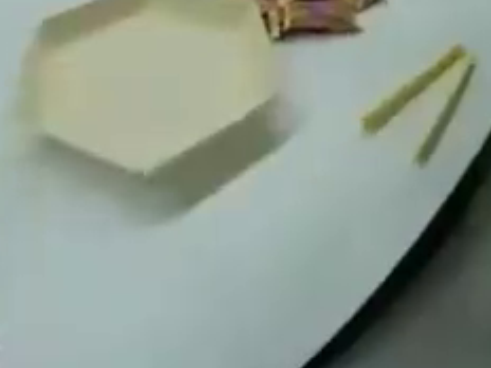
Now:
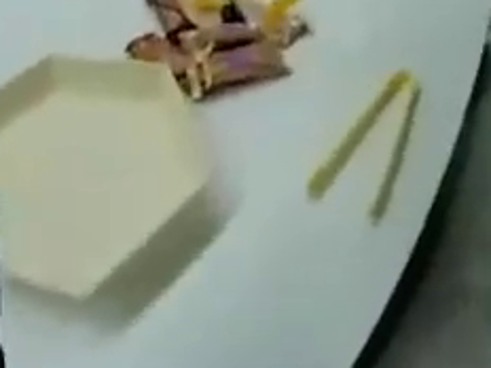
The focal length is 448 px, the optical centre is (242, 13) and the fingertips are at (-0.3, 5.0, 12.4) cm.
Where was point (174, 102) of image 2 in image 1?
[255, 34]
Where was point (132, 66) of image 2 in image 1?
out of view
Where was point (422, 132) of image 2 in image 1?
[472, 99]
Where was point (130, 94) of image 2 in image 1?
[214, 22]
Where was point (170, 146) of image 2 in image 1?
[243, 69]
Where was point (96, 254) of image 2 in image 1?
[162, 140]
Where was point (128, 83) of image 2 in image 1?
[214, 13]
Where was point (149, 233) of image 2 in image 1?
[215, 131]
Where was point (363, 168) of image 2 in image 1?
[415, 118]
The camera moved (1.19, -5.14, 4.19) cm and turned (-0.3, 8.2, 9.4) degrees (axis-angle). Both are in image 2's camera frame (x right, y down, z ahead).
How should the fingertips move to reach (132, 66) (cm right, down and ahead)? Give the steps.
Match in image 1: out of view, so can't triangulate
Depth by eye ≈ 35.9 cm
Right of the camera ≈ -9.1 cm
Down from the camera ≈ 4.3 cm
From the fingertips = (right, down, depth) − fingertips = (-9.1, 4.3, 35.9) − (-0.3, 5.0, 12.4) = (-8.8, -0.7, 23.5) cm
Would closing now pinch that exact spot? no
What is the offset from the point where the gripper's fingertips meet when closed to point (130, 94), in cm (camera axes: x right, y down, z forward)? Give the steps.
Match in image 1: (214, 22)
Lens distortion: small
Corrected for the turn = (214, 22) rotated by (0.3, -8.2, -9.4) degrees = (151, 30)
Disparity in y = 30 − 94 = -64 px
Pixels from centre = 30 − 13 = 17 px
Depth = (focal length × move down − pixels from centre × move ahead) ÷ disparity = (448 × (-5.14) − 17 × 4.19) ÷ (-64) = (-2302.72 − 71.23) ÷ (-64) = -2373.95 ÷ (-64) = 37.1 cm
Right of the camera ≈ -9.6 cm
Down from the camera ≈ 6.9 cm
From the fingertips = (right, down, depth) − fingertips = (-9.6, 6.9, 37.1) − (-0.3, 5.0, 12.4) = (-9.3, 1.9, 24.7) cm
Would closing now pinch that exact spot? no
